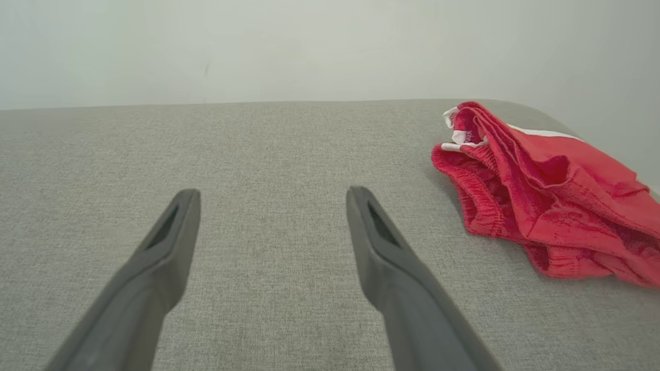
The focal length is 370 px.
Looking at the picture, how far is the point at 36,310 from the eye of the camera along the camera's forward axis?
0.19 metres

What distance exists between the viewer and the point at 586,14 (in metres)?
0.60

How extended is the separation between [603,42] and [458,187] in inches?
21.03

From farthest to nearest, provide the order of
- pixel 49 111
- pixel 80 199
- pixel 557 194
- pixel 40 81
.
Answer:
pixel 40 81, pixel 49 111, pixel 80 199, pixel 557 194

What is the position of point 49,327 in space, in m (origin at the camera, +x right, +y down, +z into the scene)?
(-0.160, 0.082, 0.188)

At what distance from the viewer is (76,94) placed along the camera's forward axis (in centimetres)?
60.1

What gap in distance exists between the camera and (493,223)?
0.25 meters

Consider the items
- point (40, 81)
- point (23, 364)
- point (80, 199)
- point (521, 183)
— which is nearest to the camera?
point (23, 364)

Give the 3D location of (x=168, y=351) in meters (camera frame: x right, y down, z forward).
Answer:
(-0.086, 0.089, 0.186)

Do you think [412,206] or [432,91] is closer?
[412,206]

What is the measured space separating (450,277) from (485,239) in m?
0.05

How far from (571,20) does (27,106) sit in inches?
36.90

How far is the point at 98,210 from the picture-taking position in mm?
260

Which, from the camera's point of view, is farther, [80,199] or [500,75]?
[500,75]

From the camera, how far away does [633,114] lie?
695 mm

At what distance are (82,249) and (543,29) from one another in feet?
2.27

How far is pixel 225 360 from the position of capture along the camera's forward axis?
0.609 feet

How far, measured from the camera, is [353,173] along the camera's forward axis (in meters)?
0.32

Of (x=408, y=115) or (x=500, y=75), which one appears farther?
(x=500, y=75)

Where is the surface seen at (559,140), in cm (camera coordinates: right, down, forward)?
(19.6, -3.8, 33.5)

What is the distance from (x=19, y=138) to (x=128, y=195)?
0.20 metres

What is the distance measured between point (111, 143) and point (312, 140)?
0.667 feet

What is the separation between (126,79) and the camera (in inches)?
23.45
